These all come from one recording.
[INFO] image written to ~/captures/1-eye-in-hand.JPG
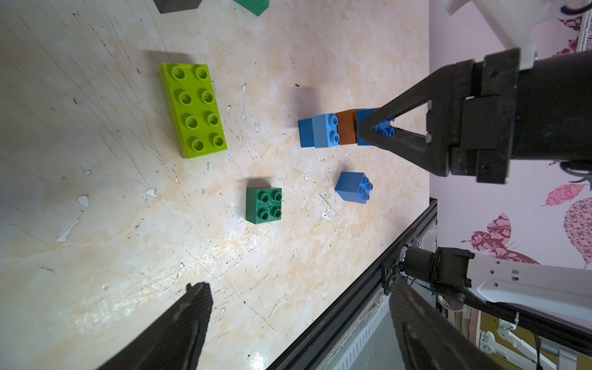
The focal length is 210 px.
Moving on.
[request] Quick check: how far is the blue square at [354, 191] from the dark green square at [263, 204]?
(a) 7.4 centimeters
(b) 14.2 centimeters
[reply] (b) 14.2 centimeters
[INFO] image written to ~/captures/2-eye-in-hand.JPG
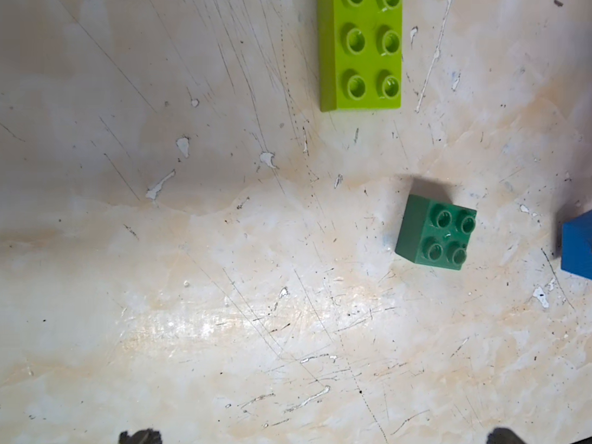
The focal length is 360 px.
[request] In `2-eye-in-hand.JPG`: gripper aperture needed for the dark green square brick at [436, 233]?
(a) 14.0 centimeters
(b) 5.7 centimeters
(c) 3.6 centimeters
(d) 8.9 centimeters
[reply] (c) 3.6 centimeters
